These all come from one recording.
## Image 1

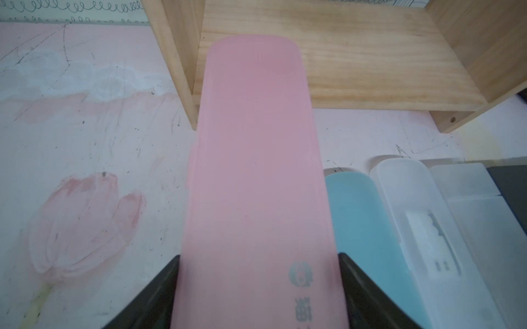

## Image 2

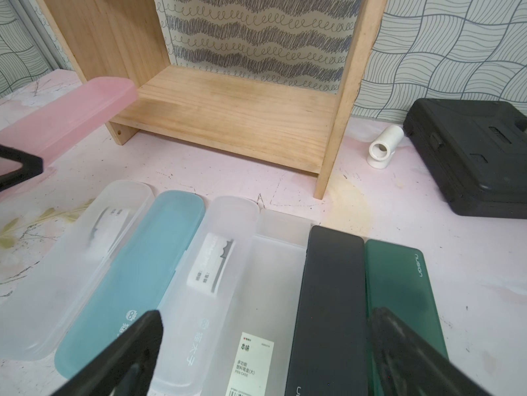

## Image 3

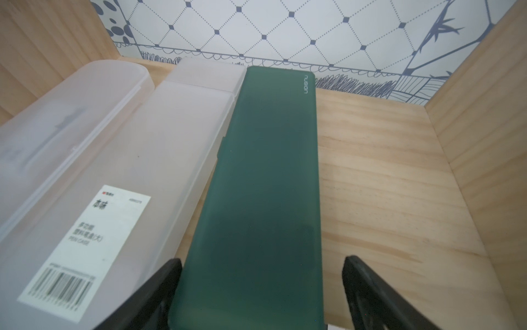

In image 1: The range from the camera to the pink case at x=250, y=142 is 11 centimeters.
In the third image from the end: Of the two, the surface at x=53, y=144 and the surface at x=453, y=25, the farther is the surface at x=453, y=25.
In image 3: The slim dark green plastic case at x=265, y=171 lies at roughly 12 centimeters from the camera.
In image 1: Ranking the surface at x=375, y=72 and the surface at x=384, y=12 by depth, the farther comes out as the surface at x=384, y=12.
